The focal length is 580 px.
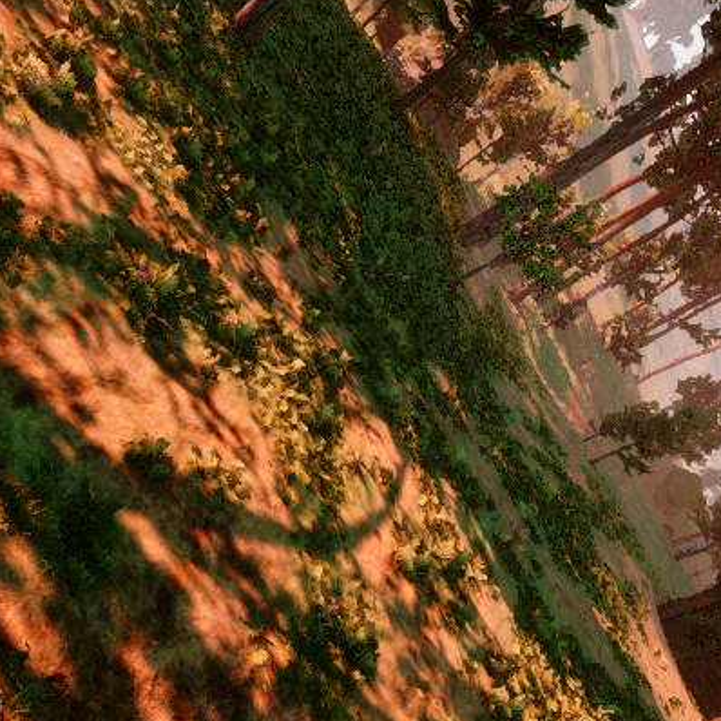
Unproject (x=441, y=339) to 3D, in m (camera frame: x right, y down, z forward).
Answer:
(2.57, -0.59, 20.36)

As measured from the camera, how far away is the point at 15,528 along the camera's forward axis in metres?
3.91

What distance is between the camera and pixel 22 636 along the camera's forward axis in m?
3.52

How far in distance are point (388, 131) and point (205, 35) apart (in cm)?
1136

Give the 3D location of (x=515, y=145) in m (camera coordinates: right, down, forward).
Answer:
(9.45, -13.38, 40.42)

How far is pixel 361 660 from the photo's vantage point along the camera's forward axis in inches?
253

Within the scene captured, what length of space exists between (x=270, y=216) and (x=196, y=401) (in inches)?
269

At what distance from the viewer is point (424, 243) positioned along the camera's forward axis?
23.1m

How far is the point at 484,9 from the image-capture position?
20.3 m

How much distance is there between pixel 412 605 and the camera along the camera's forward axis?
8.28 meters

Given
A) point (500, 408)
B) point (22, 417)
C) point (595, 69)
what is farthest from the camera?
point (595, 69)

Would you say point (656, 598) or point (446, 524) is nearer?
point (446, 524)

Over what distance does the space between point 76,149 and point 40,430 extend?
4.61 metres

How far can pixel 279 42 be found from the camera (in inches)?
677

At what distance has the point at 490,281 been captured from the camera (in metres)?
35.6

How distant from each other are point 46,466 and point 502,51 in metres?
24.8

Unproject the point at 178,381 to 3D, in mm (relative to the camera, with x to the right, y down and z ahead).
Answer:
(-2173, 262, 6631)

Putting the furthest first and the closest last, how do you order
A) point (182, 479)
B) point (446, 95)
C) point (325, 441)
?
point (446, 95)
point (325, 441)
point (182, 479)

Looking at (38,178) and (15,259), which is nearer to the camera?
(15,259)

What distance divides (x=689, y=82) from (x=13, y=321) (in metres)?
28.7

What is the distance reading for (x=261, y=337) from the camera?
909cm

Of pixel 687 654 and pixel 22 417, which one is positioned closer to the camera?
pixel 22 417

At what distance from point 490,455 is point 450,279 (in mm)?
10343
